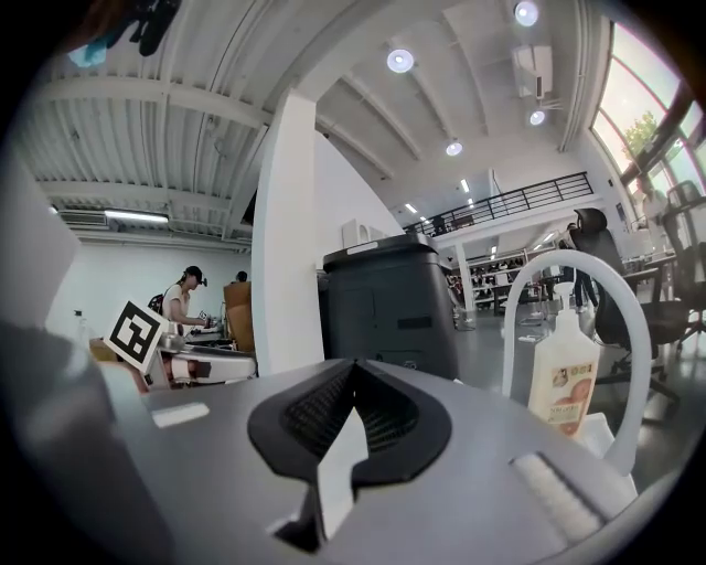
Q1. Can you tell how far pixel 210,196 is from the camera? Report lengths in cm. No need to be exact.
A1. Depth: 195 centimeters.

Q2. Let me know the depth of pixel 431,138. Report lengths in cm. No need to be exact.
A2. Somewhere near 430 centimeters.

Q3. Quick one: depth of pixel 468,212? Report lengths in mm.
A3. It's about 4818 millimeters away.

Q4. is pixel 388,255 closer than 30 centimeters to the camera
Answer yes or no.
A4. no

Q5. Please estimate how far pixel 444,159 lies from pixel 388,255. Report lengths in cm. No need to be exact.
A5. They're about 625 centimeters apart.

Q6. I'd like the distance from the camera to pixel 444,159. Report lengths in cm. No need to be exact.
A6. Depth: 459 centimeters.

